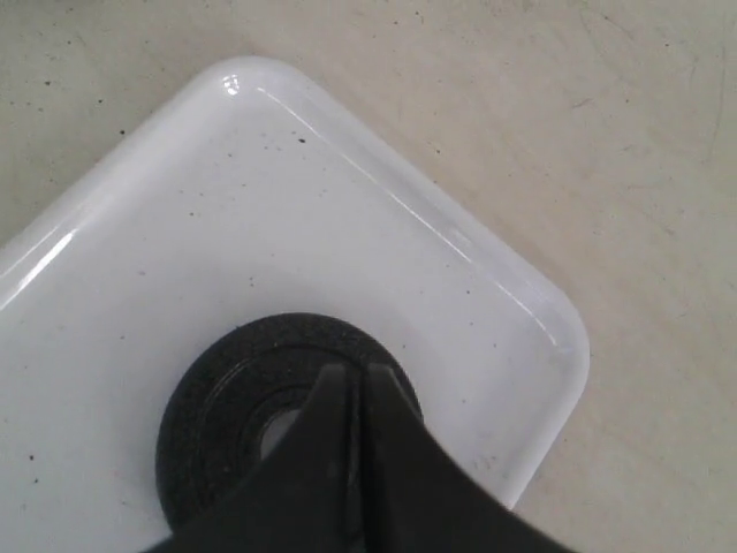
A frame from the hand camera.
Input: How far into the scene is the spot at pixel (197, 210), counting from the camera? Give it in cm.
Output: The camera is 22.3 cm from the spot at pixel (197, 210).
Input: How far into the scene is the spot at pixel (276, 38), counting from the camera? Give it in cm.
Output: The camera is 25.0 cm from the spot at pixel (276, 38).
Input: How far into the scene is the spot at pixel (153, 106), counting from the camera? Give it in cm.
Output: The camera is 23.3 cm from the spot at pixel (153, 106).
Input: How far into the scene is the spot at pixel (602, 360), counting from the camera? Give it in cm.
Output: The camera is 24.1 cm from the spot at pixel (602, 360).
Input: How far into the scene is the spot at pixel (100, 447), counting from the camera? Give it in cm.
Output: The camera is 19.5 cm from the spot at pixel (100, 447).
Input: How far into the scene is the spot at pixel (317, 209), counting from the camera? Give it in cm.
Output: The camera is 23.2 cm from the spot at pixel (317, 209).
